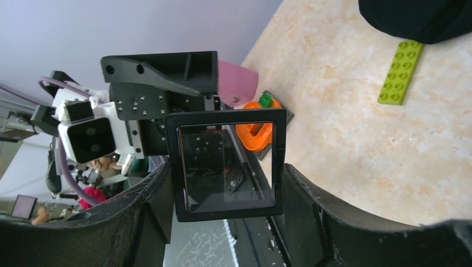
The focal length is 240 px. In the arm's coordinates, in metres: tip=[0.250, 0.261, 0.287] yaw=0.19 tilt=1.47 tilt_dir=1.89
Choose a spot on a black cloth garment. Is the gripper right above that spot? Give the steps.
Black cloth garment: pixel (429, 21)
Spot straight below the gripper: (229, 168)
Gap right in the picture ≈ 0.120 m
Gap up in the picture ≈ 0.222 m
Picture right, in the arm's axes = (cos(yaw), sin(yaw)) = (cos(0.19), sin(0.19)) = (0.982, 0.189)
Picture up, in the arm's axes = (-sin(yaw), cos(yaw)) = (-0.189, 0.982)
Move = gap right × picture right + gap up × picture up = 0.120 × (0.982, 0.189) + 0.222 × (-0.189, 0.982) = (0.076, 0.241) m
Target = tip + move = (0.250, 0.261) + (0.076, 0.241) = (0.326, 0.502) m
Length of the move = √(0.076² + 0.241²) = 0.253 m
Lined up (within 0.02 m)? 0.253 ≥ 0.02, so no
